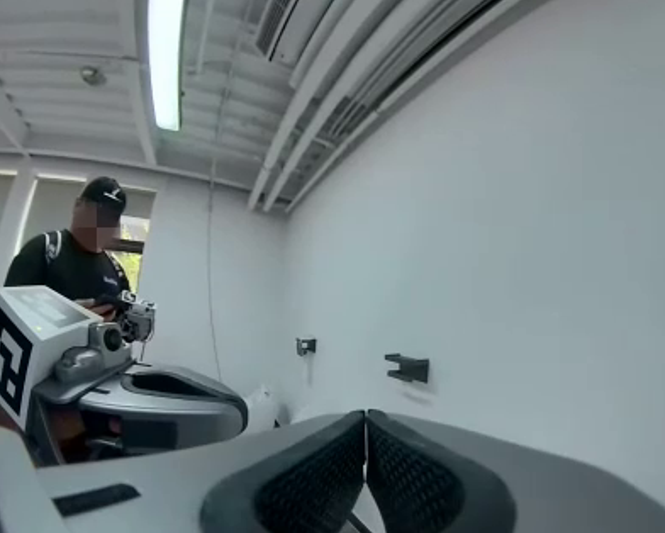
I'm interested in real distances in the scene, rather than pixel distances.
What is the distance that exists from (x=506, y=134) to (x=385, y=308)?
2.847ft

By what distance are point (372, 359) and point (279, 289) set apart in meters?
1.833

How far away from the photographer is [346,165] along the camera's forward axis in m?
1.806

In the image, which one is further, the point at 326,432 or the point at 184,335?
the point at 184,335

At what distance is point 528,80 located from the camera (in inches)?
24.94

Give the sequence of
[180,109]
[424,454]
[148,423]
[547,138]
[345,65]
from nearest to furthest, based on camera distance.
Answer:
[424,454] → [148,423] → [547,138] → [345,65] → [180,109]

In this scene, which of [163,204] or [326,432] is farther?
[163,204]

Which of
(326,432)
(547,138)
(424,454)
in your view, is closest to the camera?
(424,454)

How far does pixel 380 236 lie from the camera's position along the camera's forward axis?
4.243 feet

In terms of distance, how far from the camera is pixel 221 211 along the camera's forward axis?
2.767 m

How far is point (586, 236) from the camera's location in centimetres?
46.3

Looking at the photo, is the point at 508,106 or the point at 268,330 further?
the point at 268,330

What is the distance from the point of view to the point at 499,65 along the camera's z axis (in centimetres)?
74.4

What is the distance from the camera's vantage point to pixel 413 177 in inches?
44.52

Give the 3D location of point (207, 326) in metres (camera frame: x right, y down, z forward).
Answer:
(-1.278, 0.593, 2.484)

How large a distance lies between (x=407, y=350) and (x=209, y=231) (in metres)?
2.453

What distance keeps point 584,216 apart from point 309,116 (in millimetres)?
1728

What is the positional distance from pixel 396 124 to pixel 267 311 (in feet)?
7.163

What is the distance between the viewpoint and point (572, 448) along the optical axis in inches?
14.79

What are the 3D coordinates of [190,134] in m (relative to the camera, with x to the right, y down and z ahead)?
(-1.344, -1.229, 2.175)

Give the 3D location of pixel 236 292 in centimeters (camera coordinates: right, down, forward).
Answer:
(-101.6, 26.9, 266.5)

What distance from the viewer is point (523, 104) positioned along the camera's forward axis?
656 millimetres

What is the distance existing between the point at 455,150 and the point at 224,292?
8.076 ft
